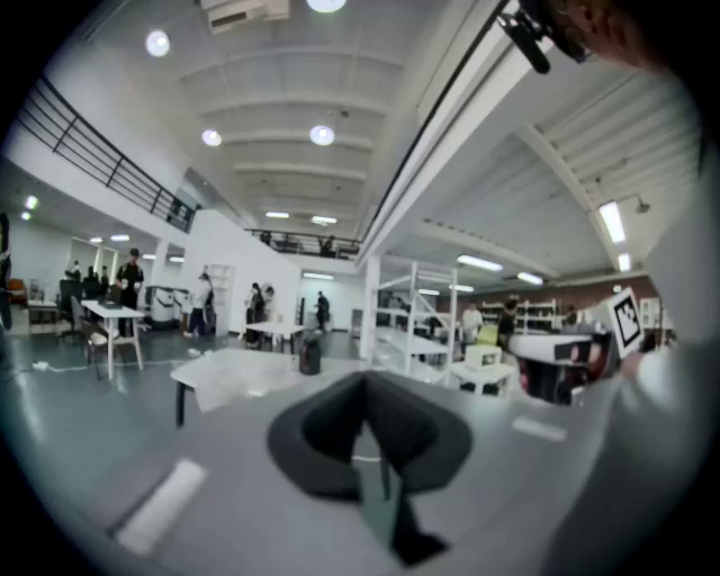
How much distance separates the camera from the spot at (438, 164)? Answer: 117.8 centimeters.
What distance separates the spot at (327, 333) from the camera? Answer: 598.8 centimeters.
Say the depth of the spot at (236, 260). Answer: 397.9 centimeters.
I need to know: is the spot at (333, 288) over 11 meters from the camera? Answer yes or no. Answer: No.
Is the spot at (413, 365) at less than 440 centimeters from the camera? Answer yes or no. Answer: Yes.
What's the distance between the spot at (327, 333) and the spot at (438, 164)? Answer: 583.3 centimeters.
